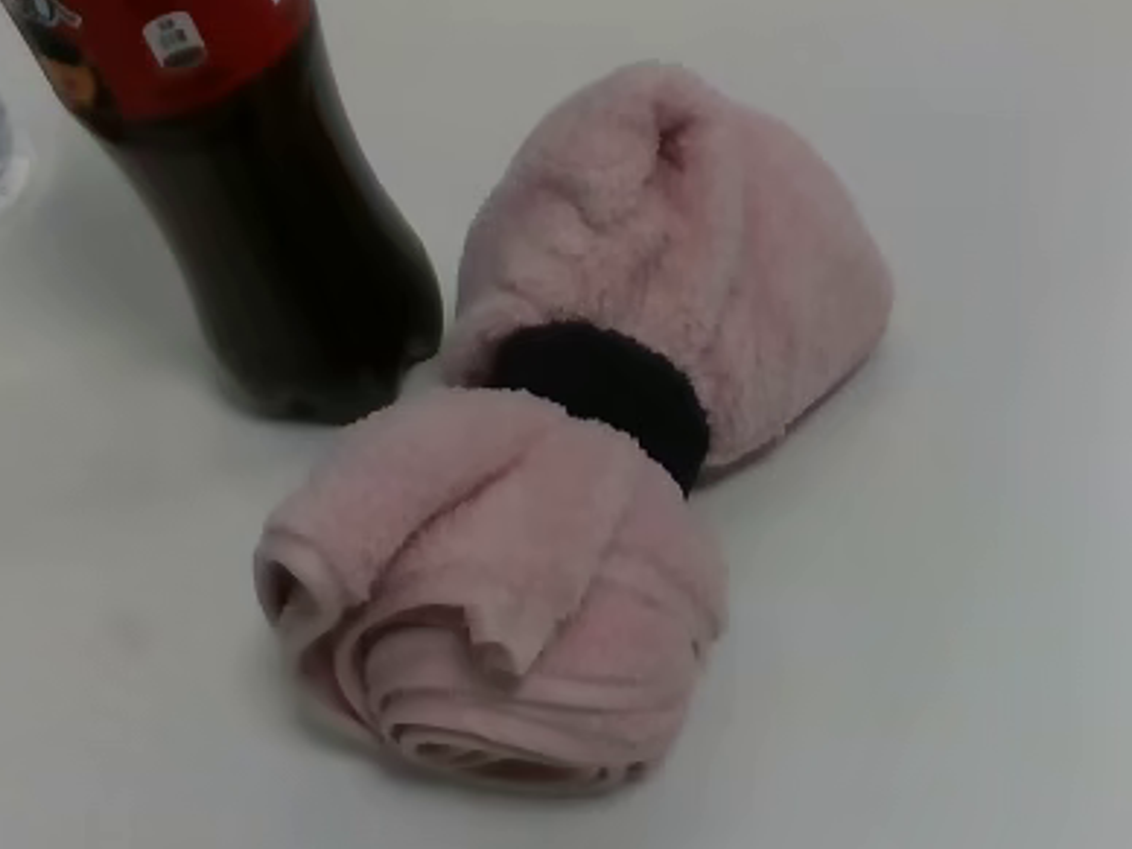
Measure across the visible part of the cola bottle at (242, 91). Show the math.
True span ≈ 4.9 cm
Edge pixels: (117, 167), (324, 43)
Apparent span = √((324 - 117)² + (167 - 43)²) = 241 px
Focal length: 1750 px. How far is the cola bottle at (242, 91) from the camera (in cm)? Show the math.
Distance = focal length · true span / apparent span = 1750 · 4.9 / 241 = 35.6 cm
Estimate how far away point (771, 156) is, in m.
0.388
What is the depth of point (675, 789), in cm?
37.6
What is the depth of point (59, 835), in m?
0.389
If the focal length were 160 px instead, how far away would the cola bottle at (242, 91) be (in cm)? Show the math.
Distance = focal length · true span / apparent span = 160 · 4.9 / 241 = 3.3 cm
